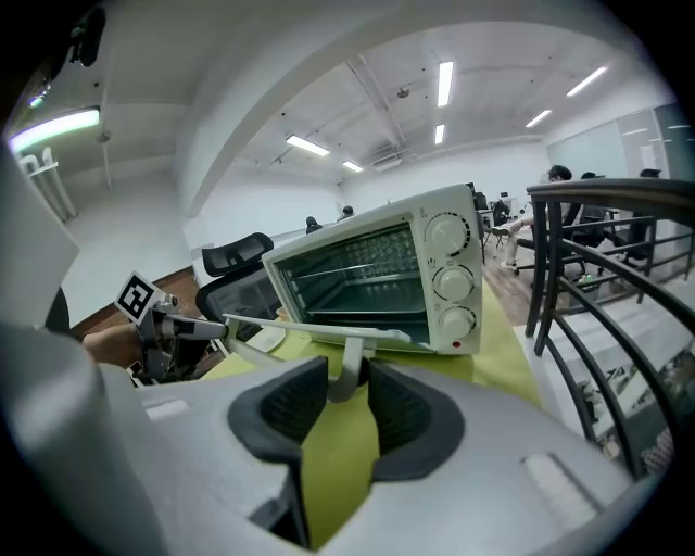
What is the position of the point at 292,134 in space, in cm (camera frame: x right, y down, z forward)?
(-96.2, -241.8, 218.5)

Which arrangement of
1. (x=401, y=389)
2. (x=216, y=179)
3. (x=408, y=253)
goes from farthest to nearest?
(x=216, y=179) > (x=408, y=253) > (x=401, y=389)

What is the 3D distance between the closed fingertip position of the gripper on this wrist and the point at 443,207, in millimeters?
186

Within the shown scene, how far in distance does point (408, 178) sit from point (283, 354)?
6.156 metres

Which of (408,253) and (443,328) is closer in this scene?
(443,328)

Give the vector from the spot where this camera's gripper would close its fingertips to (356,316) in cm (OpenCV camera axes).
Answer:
(2.5, 4.5, 28.1)

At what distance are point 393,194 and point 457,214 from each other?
599.8 cm

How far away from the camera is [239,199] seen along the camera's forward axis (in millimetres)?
2661

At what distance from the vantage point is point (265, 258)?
366mm

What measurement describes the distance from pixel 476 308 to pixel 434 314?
5.9 centimetres

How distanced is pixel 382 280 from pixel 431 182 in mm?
5796

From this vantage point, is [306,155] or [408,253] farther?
[306,155]

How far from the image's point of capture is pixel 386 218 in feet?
0.681

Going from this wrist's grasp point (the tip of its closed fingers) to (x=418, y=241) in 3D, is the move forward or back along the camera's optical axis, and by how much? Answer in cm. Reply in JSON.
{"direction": "forward", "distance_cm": 9.3}

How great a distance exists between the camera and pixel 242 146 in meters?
1.136

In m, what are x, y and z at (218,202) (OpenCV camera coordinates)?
(-2.325, -1.313, 2.319)

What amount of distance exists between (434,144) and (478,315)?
6.371 metres

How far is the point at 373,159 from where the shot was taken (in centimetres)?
484.6

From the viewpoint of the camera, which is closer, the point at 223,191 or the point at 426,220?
the point at 426,220

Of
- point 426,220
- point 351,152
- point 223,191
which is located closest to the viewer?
point 426,220

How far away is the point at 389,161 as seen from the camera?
476.5 centimetres

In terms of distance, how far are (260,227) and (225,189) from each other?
100.8cm

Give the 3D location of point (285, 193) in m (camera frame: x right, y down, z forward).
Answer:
(-1.574, -2.019, 3.621)

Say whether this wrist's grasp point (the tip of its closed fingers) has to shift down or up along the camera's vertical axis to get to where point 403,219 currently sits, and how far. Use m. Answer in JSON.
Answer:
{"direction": "up", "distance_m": 0.126}

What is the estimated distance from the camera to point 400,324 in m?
0.339

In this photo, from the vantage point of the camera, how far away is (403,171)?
16.135ft

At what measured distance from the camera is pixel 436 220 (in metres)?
0.177
